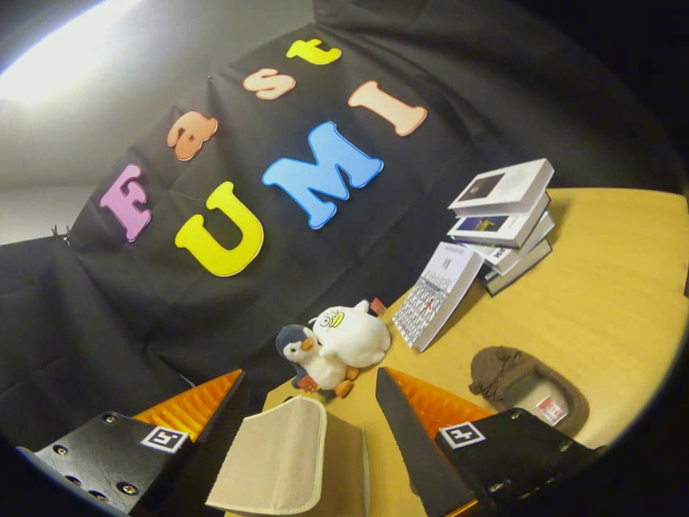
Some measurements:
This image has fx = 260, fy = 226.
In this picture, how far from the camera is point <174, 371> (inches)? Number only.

33.8

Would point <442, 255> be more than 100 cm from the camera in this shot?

no

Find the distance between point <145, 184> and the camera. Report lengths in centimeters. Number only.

84.0

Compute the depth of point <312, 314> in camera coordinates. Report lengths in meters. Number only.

0.921

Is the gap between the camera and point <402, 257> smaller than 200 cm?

yes

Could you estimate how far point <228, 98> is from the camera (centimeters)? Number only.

82.2

